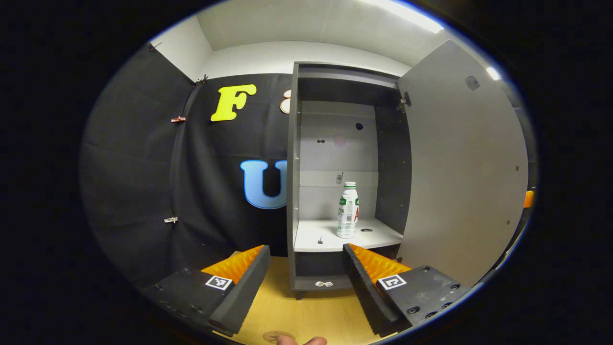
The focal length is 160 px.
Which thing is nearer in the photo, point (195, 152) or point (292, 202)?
point (292, 202)

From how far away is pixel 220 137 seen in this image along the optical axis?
0.817 m

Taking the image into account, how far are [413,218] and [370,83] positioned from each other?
0.521 metres

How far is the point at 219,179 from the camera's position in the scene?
81.7 centimetres

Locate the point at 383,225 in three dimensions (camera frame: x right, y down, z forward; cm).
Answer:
(32.2, 24.1, 54.3)

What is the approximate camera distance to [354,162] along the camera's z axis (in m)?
0.682

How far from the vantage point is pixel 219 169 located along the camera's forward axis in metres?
0.820

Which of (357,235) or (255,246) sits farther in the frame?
(255,246)

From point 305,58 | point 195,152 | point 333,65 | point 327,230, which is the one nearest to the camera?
point 333,65

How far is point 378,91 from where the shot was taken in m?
0.468

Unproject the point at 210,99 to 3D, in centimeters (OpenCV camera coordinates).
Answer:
(-66.8, -58.8, 79.6)

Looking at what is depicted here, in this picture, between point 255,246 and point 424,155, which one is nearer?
point 424,155

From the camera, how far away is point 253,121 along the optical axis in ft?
2.781

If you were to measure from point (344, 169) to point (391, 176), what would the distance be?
0.727 ft

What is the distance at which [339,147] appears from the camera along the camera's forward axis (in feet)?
2.243

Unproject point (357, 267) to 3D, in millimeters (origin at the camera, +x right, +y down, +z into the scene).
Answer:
(40, 83, 94)

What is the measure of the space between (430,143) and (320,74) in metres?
0.417

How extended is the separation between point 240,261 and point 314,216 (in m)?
0.609

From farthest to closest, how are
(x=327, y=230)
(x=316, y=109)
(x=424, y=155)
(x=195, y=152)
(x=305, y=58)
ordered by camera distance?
(x=305, y=58), (x=195, y=152), (x=316, y=109), (x=327, y=230), (x=424, y=155)

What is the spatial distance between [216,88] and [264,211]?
102.7 cm

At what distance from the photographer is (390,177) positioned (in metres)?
0.549

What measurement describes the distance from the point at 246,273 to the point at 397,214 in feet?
1.792

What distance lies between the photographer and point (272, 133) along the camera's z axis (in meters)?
0.861
